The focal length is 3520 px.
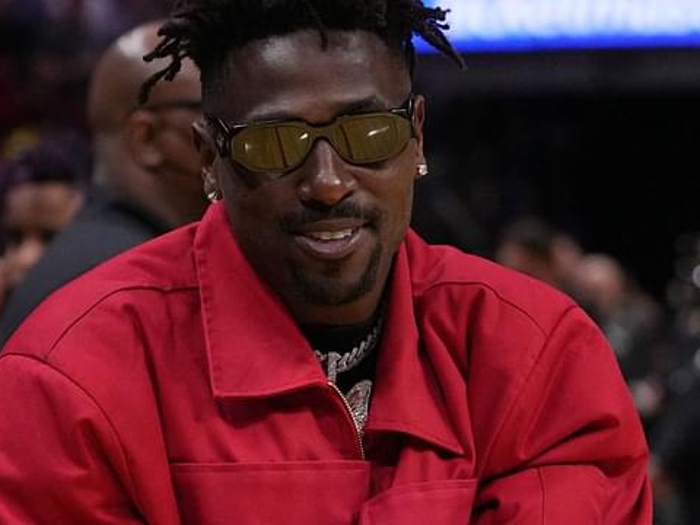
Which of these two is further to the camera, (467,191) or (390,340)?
(467,191)

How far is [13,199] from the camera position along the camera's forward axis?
815 cm

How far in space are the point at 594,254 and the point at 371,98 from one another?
21.1 m

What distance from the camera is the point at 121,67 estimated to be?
23.4 feet

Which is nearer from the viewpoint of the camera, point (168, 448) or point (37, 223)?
point (168, 448)

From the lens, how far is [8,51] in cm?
2366

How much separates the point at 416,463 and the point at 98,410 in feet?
1.42

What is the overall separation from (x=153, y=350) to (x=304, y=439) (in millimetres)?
223

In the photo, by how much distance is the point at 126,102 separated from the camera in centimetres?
702

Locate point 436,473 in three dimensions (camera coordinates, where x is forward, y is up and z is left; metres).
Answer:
(4.42, -0.26, -0.11)

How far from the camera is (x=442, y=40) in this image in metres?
4.84

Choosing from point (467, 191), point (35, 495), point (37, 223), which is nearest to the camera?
point (35, 495)

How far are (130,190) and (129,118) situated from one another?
6.7 inches

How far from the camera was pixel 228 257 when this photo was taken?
4.64m

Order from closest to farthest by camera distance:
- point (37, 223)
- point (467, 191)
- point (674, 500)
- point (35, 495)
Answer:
1. point (35, 495)
2. point (37, 223)
3. point (674, 500)
4. point (467, 191)

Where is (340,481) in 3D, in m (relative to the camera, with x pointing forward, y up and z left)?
(4.37, -0.27, 0.01)

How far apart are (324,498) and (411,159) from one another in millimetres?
504

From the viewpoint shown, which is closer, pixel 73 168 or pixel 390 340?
pixel 390 340

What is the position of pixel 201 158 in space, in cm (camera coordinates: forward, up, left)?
(482, 14, 20)

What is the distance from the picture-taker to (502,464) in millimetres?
4508

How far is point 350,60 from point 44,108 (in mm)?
18736

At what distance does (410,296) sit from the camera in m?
4.70

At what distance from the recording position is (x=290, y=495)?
14.1ft
